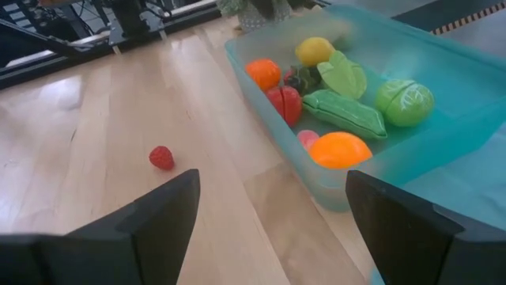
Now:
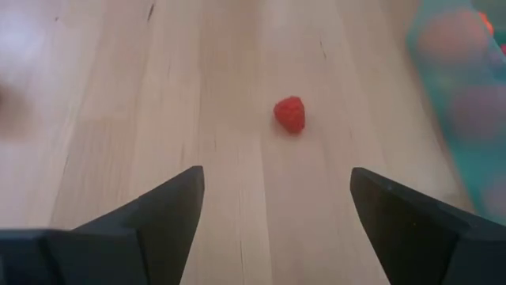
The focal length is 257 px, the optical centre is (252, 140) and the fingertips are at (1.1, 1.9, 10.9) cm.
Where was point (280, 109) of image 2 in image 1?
[151, 157]
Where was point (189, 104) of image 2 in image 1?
[97, 179]
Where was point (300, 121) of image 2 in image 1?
[167, 159]
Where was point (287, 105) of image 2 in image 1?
[154, 153]
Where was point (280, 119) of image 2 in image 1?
[154, 163]
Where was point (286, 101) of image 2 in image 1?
[154, 150]
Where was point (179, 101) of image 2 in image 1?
[90, 180]
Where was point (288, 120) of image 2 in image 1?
[157, 162]
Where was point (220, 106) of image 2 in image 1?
[119, 172]
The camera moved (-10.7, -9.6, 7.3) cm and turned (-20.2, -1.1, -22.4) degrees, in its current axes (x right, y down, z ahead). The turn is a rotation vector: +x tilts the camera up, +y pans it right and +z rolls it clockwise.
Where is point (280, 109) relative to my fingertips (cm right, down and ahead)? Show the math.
Match in image 1: (151, 157)
Lens distortion: small
With the camera's turn undone = (151, 157) rotated by (20.2, 1.1, 22.4) degrees = (170, 24)
Shift in x = 170 - 280 = -110 px
Pixels from centre = 170 - 252 = -82 px
Depth = (focal length · move right - pixels from centre · move ahead) / shift = (257 · (-10.7) - (-82) · 7.3) / (-110) = (-2749.9 - (-598.6)) / (-110) = -2151.3 / (-110) = 19.6 cm
Right of the camera = (x - centre x) · depth / focal length = (280 - 252) · 19.6 / 257 = 2.1 cm
Down from the camera = (y - centre y) · depth / focal length = (109 - 140) · 19.6 / 257 = -2.4 cm
Offset = (right, down, depth) - fingertips = (2.1, -2.4, 19.6) - (1.1, 1.9, 10.9) = (1.0, -4.3, 8.7) cm
If I closed now, would that point be between the fingertips? no
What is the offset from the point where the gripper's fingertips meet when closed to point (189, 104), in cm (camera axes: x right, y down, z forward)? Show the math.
Match in image 1: (97, 179)
Lens distortion: small
With the camera's turn undone = (97, 179) rotated by (20.2, 1.1, 22.4) degrees = (111, 25)
Shift in y = 25 - 104 = -79 px
Pixels from centre = 25 - 140 = -115 px
Depth = (focal length · move down - pixels from centre · move ahead) / shift = (257 · (-9.6) - (-115) · 7.3) / (-79) = (-2467.2 - (-839.5)) / (-79) = -1627.7 / (-79) = 20.6 cm
Right of the camera = (x - centre x) · depth / focal length = (189 - 252) · 20.6 / 257 = -5.0 cm
Down from the camera = (y - centre y) · depth / focal length = (104 - 140) · 20.6 / 257 = -2.9 cm
Offset = (right, down, depth) - fingertips = (-5.0, -2.9, 20.6) - (1.1, 1.9, 10.9) = (-6.1, -4.8, 9.7) cm
If I closed now, would that point be between the fingertips? no
